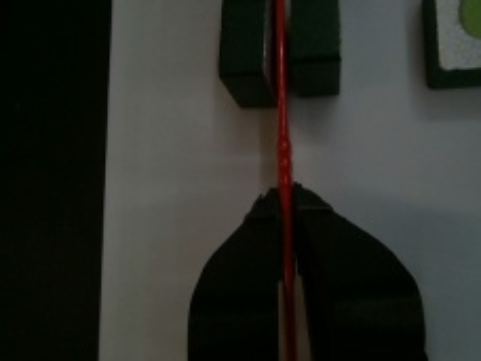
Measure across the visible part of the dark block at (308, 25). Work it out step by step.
Physical size ≈ 1.7 cm
Opposite edges: (292, 25), (338, 25)
Size in pixels = 338 - 292 = 46 px
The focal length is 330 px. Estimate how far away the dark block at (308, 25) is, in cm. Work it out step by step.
Distance = focal length · physical size / size in pixels = 330 · 1.7 / 46 = 12.2 cm
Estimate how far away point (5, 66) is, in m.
0.184
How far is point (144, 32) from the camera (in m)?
0.171
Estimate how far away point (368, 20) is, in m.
0.152
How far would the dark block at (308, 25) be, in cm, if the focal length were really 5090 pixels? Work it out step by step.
Distance = focal length · physical size / size in pixels = 5090 · 1.7 / 46 = 188.1 cm
